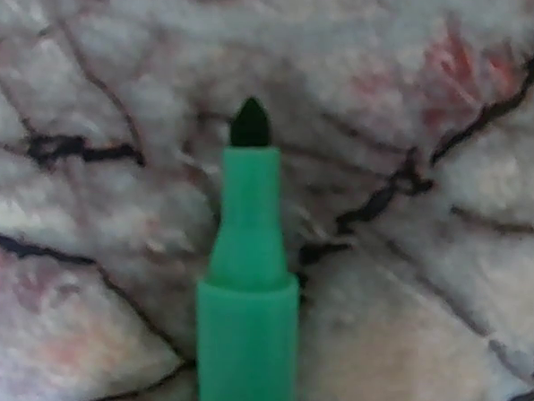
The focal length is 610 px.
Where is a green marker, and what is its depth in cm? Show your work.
Position in the image: (248, 293)
Edges: (197, 335), (297, 335)
Span in the image = 297 - 197 = 100 px
Actual span ≈ 1.4 cm
Depth = focal length × actual span / span in the image = 610 × 1.4 / 100 = 8.5 cm
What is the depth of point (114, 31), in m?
0.091
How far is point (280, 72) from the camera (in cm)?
9.3
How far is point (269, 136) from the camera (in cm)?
8.9
